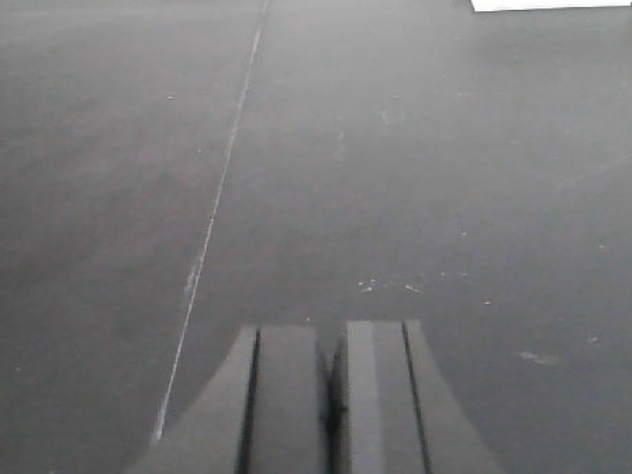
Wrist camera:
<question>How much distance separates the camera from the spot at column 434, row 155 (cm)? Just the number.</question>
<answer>41.2</answer>
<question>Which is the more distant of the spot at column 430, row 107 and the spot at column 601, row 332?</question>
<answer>spot at column 430, row 107</answer>
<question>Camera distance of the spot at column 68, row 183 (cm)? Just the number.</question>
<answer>41.1</answer>
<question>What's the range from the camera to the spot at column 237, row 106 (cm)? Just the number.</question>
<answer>47.4</answer>
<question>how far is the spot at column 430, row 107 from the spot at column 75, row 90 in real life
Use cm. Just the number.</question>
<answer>25.6</answer>
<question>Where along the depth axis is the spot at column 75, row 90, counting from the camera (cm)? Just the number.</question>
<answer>50.4</answer>
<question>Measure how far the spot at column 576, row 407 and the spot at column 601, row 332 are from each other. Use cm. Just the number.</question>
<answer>4.3</answer>
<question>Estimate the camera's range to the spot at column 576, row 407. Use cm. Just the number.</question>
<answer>27.2</answer>
